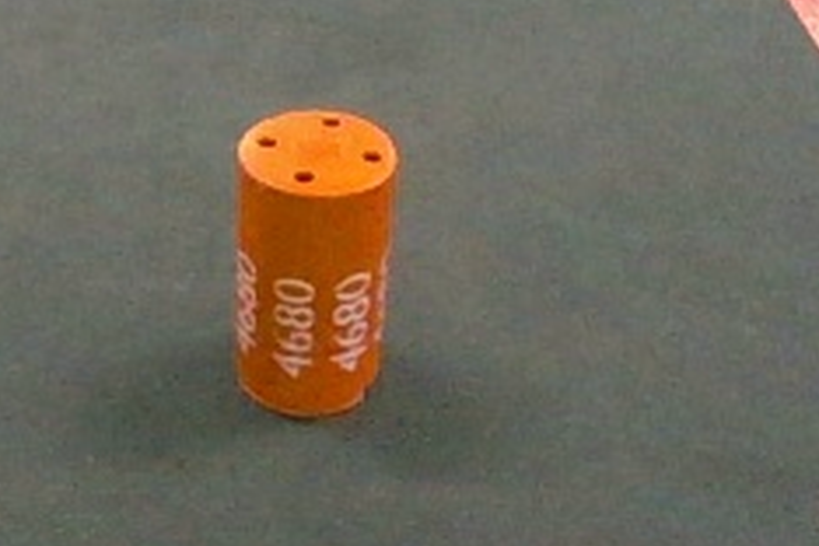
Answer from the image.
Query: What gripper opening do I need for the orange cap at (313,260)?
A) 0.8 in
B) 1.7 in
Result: B
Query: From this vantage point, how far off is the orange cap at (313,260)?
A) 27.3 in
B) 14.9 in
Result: B
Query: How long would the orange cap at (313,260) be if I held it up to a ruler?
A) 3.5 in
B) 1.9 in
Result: A
